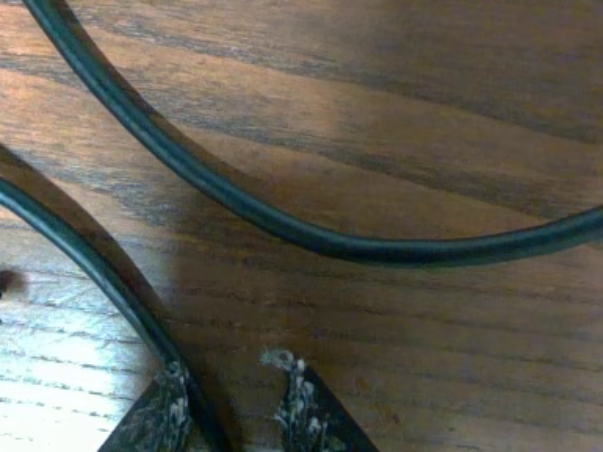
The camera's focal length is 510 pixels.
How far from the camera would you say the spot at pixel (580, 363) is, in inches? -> 4
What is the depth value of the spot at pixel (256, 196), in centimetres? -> 10
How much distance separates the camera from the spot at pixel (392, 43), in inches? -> 4
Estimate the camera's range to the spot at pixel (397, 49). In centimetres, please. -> 10
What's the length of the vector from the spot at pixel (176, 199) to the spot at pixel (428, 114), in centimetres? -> 5
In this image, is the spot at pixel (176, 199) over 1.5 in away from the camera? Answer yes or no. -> Yes
